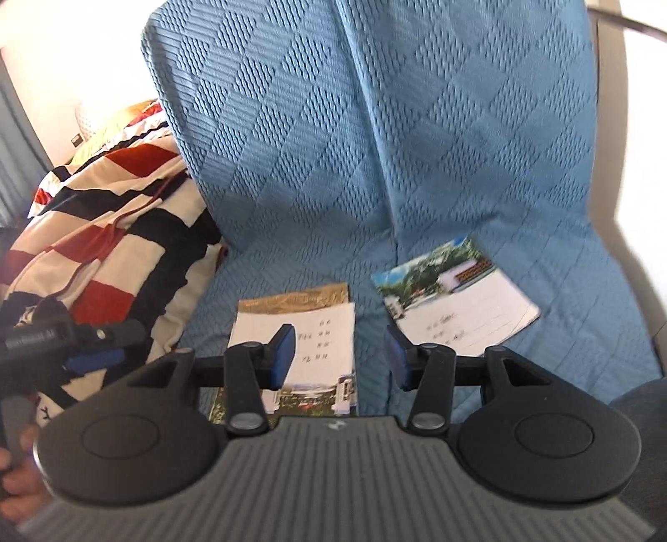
1. I'd like to know the distance between the white booklet seen at (306, 350) and the loose booklet seen at (458, 304). Measure in centimeters. Number only.
20.1
2. In terms of distance to the camera, which is greater: the surface at (122, 43) or the white booklet seen at (306, 350)?
surface at (122, 43)
3. depth of the surface at (397, 107)
Measure in centimeters. Number only.
35.4
4. Roughly how far is the surface at (158, 219) from the surface at (397, 107) in the actual scene in centimeters? Number only.
44.6
5. quick check: the loose booklet seen at (458, 304) or the surface at (220, 215) closer to cam?
loose booklet seen at (458, 304)
6. I'd like the distance from the camera to the surface at (295, 254). Measure in centimeters. Number only.
54.1
7. Is the gap between the camera and the surface at (479, 91) smaller than 15 cm?
No.
